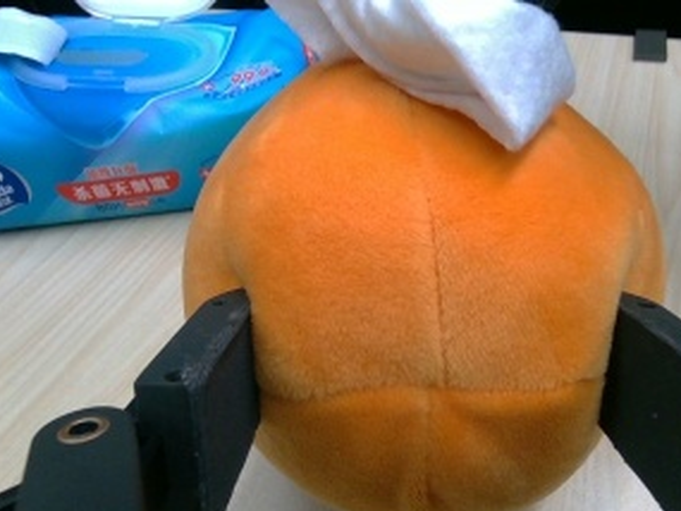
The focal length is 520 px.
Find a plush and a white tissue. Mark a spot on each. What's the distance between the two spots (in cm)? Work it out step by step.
Plush: pixel (433, 254), depth ≈ 7.5 cm
White tissue: pixel (474, 53), depth ≈ 7.9 cm
Offset across the image ≈ 3.1 cm
Depth offset = 7.9 - 7.5 = 0.4 cm
Straight-line distance = √(offset across the image² + depth offset²) = √(3.1² + 0.4²) = 3.1 cm
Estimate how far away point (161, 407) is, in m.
0.065
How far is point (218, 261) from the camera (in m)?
0.092
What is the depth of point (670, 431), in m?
0.075
